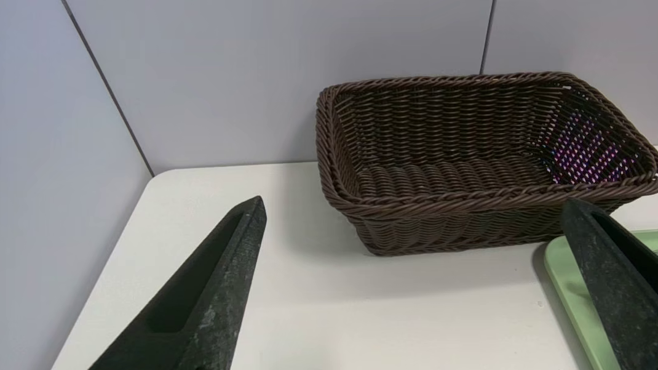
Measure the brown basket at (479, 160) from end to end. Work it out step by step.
Actual span ≈ 29.9 cm
Edge pixels: (319, 172), (654, 147)
Apparent span = √((654 - 319)² + (172 - 147)²) = 336 px
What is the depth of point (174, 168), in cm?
50.1
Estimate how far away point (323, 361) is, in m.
0.321
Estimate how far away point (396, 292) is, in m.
0.366
